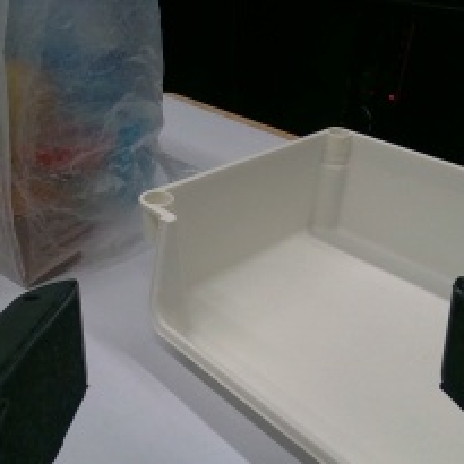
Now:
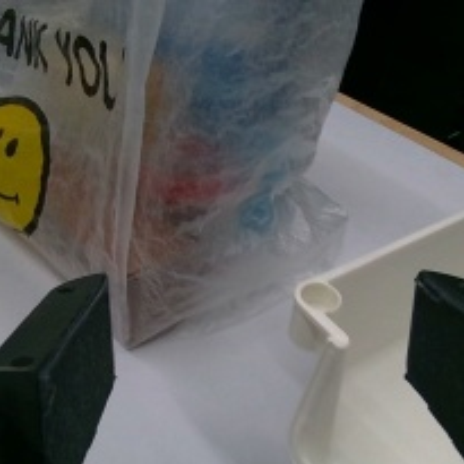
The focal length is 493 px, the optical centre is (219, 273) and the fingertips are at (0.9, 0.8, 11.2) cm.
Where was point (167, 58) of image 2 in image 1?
[17, 34]
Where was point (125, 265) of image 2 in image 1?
[10, 203]
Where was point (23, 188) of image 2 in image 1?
out of view
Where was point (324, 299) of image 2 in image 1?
[161, 200]
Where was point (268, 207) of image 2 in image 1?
[128, 158]
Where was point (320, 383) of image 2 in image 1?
[161, 255]
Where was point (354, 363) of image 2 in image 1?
[208, 275]
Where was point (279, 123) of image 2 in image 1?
[115, 80]
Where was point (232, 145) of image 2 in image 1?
[80, 98]
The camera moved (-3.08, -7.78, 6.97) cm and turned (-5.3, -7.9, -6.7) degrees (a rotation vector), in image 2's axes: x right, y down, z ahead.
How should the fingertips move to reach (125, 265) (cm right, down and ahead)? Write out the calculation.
Match in image 1: (10, 203)
Lens distortion: small
With the camera's turn undone = (10, 203) rotated by (5.3, 7.9, 6.7) degrees = (95, 141)
Shift in y = 141 - 265 = -124 px
Pixels from centre = 141 - 273 = -132 px
Depth = (focal length * move down - pixels from centre * move ahead) / shift = (493 * (-7.78) - (-132) * 6.97) / (-124) = (-3835.54 - (-920.04)) / (-124) = -2915.5 / (-124) = 23.5 cm
Right of the camera = (x - centre x) * depth / focal length = (125 - 219) * 23.5 / 493 = -4.5 cm
Down from the camera = (y - centre y) * depth / focal length = (265 - 273) * 23.5 / 493 = -0.4 cm
From the fingertips = (right, down, depth) - fingertips = (-4.5, -0.4, 23.5) - (0.9, 0.8, 11.2) = (-5.4, -1.2, 12.3) cm
Between the fingers? no
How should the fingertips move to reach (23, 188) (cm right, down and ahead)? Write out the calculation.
Match in image 1: out of view, so can't triangulate
Depth by eye ≈ 28.3 cm
Right of the camera = (x - centre x) * depth / focal length = (23 - 219) * 28.3 / 493 = -11.3 cm
Down from the camera = (y - centre y) * depth / focal length = (188 - 273) * 28.3 / 493 = -4.9 cm
From the fingertips = (right, down, depth) - fingertips = (-11.3, -4.9, 28.3) - (0.9, 0.8, 11.2) = (-12.2, -5.7, 17.1) cm
Between the fingers? no
